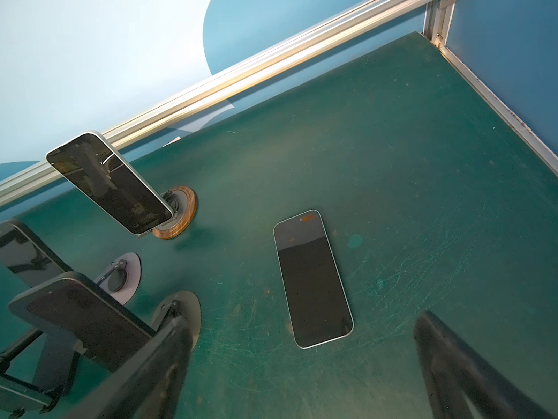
The real-world distance between the spot at pixel [510, 286] and the spot at pixel [108, 257] is approximately 58.3 centimeters.
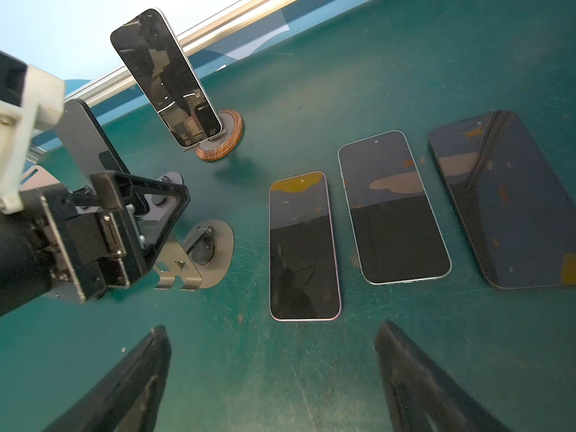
The real-world distance between the spot at pixel [165, 220] and the spot at pixel [466, 216] is approximately 25.0 centimeters.
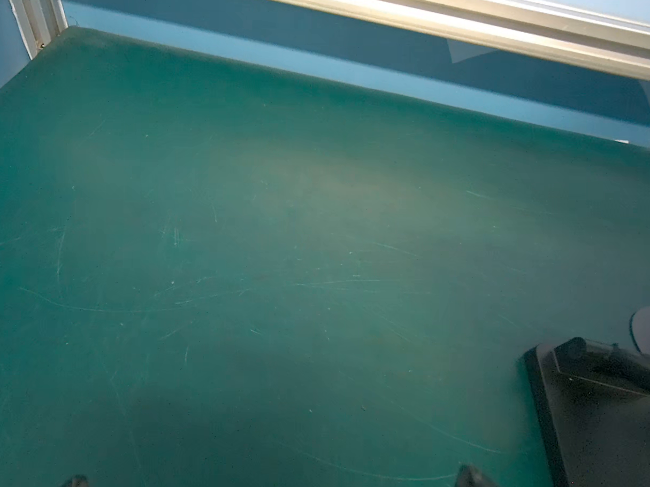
The real-world distance between the spot at pixel [277, 150] and the spot at pixel [530, 449] is approximately 24.0 centimeters.
